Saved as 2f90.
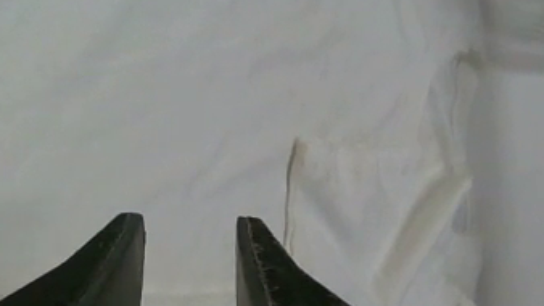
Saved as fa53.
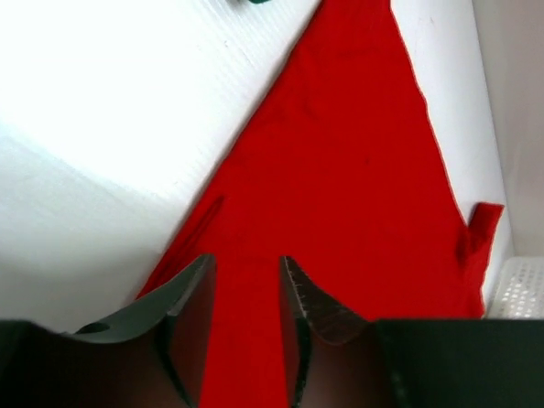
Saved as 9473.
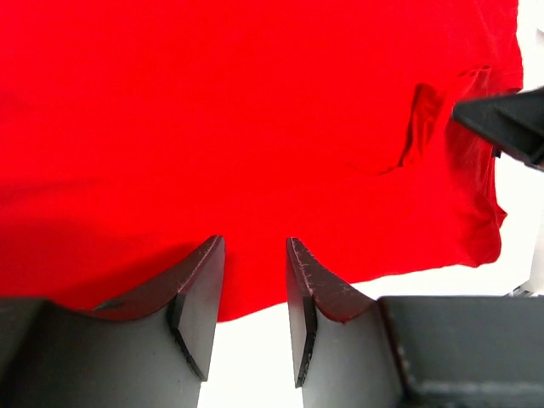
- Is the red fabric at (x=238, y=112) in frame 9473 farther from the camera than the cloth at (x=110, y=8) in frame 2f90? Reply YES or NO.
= NO
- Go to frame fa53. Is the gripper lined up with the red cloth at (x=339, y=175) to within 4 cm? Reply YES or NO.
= NO
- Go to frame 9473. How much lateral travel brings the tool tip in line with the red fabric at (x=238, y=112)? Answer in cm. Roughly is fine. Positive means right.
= -1
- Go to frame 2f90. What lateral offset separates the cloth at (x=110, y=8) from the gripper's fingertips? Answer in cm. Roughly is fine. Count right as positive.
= -4
